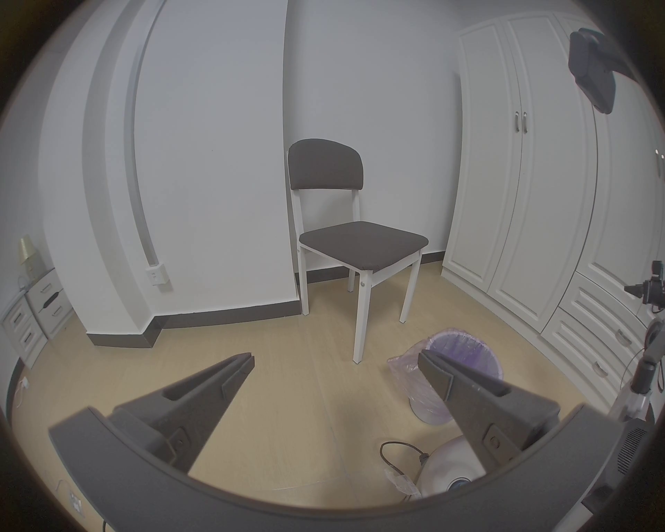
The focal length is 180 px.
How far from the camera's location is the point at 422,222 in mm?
1237

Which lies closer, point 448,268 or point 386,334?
point 386,334

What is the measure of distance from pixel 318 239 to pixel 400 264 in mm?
294

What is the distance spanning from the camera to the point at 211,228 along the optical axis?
621 mm

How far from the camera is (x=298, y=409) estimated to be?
18.98 inches

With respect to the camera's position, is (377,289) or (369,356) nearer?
(369,356)

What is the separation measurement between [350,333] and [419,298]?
0.50 meters

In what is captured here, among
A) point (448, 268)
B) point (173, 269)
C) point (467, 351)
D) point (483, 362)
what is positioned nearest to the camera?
point (483, 362)

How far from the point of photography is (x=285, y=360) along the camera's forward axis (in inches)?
25.75

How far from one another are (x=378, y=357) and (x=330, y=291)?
51.8 centimetres

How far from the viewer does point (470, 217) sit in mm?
916

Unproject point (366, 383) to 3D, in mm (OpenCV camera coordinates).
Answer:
(123, 416, 567)

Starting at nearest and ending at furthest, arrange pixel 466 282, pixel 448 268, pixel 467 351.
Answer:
pixel 467 351
pixel 466 282
pixel 448 268

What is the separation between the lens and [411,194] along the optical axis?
1.11 metres

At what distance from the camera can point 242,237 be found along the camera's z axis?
26.52 inches

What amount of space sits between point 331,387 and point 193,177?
913 mm

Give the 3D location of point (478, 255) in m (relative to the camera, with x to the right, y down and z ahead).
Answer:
(0.885, -0.072, 0.900)

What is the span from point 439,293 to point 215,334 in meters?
1.29

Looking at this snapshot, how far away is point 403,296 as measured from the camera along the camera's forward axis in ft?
3.39

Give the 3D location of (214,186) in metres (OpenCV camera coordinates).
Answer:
(-0.440, -0.300, 0.561)

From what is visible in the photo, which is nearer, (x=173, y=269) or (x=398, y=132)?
(x=173, y=269)

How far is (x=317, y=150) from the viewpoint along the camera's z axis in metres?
0.63

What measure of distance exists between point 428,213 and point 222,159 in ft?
4.30
